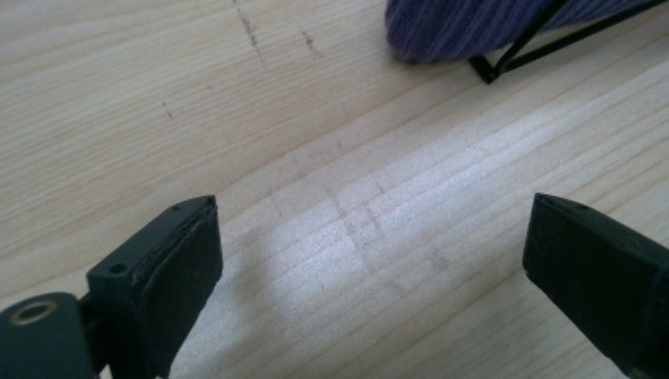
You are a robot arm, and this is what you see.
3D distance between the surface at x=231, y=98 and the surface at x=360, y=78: 52 mm
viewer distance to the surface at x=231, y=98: 137 mm
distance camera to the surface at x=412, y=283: 111 mm
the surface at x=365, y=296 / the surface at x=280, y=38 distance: 110 mm
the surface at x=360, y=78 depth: 138 mm
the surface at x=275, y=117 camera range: 133 mm
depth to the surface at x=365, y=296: 110 mm
